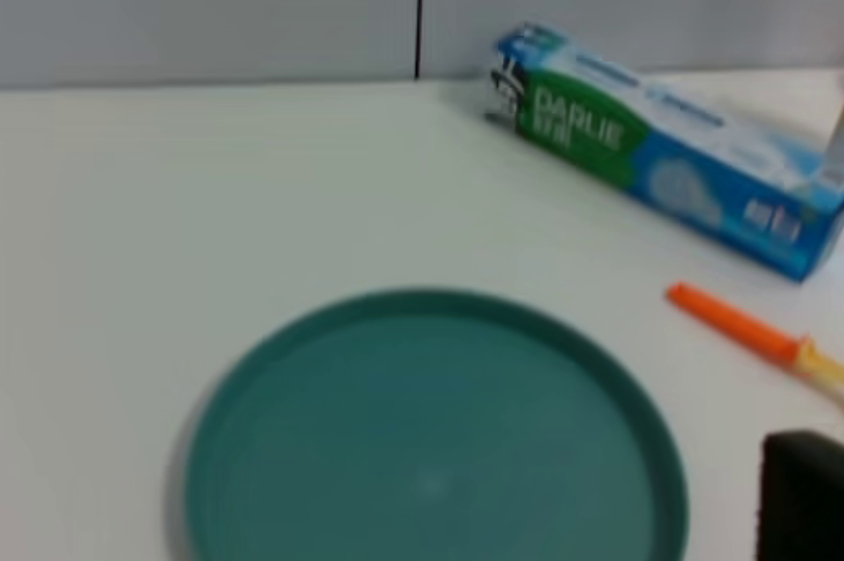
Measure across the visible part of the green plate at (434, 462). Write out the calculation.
Actual span: about 22.8 cm
Edge pixels: (187, 461), (680, 461)
Span in the image = 680 - 187 = 493 px
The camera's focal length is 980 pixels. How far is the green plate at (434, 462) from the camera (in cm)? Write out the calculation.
Depth = focal length * actual span / span in the image = 980 * 22.8 / 493 = 45.3 cm
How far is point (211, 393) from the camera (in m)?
0.50
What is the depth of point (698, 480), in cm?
46.9
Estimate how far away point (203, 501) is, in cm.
44.0
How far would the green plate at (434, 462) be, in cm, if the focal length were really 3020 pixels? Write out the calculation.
Depth = focal length * actual span / span in the image = 3020 * 22.8 / 493 = 139.7 cm
